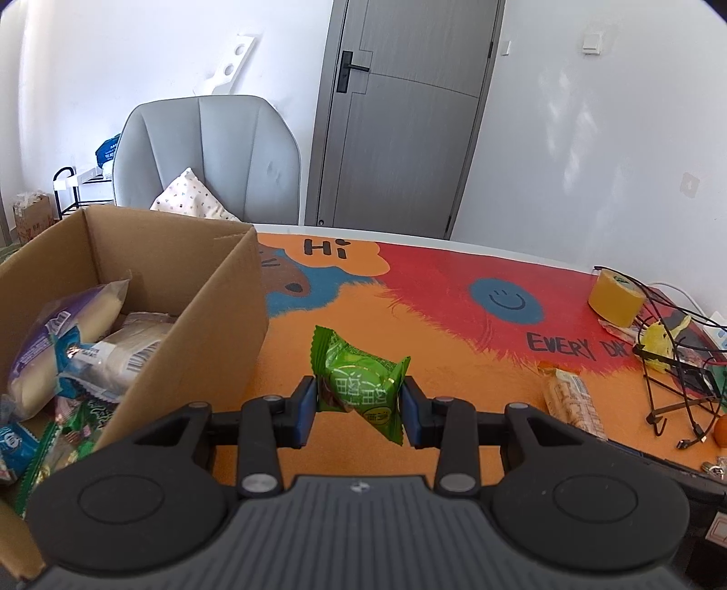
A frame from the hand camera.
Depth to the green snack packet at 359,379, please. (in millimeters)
The depth is 133 millimeters.
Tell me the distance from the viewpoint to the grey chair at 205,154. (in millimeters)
It's roughly 700 millimeters from the lens.
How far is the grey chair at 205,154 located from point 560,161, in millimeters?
Approximately 1101 millimeters.
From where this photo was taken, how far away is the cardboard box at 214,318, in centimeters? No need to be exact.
Close to 14 centimeters.
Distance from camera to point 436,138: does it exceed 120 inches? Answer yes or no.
No.
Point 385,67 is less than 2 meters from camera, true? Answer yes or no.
Yes.
